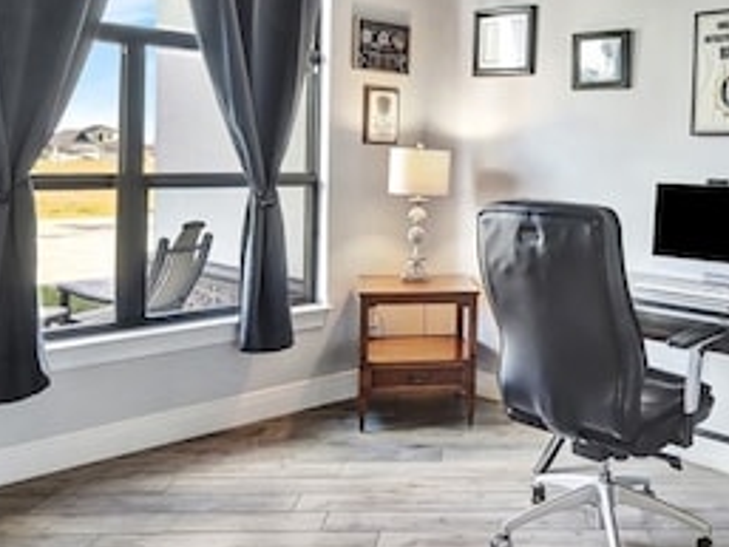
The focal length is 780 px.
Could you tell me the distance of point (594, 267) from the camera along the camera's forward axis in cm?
204

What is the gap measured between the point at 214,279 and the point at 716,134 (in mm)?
2283

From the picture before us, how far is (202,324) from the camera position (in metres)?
3.62

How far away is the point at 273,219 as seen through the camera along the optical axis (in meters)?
3.57

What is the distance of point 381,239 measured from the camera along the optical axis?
4077mm

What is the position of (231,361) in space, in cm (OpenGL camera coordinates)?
(-54, -36, -372)

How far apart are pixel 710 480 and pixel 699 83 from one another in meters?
1.55

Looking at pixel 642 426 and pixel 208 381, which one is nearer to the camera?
pixel 642 426

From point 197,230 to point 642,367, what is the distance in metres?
2.20

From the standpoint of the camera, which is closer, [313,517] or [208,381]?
[313,517]

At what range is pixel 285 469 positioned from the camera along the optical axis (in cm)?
327

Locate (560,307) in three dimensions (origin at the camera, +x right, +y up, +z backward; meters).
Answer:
(0.55, -0.09, -2.15)

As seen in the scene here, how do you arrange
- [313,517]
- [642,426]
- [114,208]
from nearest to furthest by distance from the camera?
[642,426] < [313,517] < [114,208]

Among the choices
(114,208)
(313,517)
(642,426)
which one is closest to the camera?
(642,426)

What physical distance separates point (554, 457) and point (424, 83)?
6.84ft

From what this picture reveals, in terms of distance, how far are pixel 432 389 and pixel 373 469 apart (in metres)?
0.65

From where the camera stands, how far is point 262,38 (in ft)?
11.3

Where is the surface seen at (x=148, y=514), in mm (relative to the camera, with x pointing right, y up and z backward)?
(-671, -774, -2962)

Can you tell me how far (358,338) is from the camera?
3981 mm

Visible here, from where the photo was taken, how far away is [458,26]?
390cm

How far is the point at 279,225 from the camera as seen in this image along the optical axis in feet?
11.8

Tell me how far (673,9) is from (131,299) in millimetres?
2532

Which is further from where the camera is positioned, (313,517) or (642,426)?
(313,517)
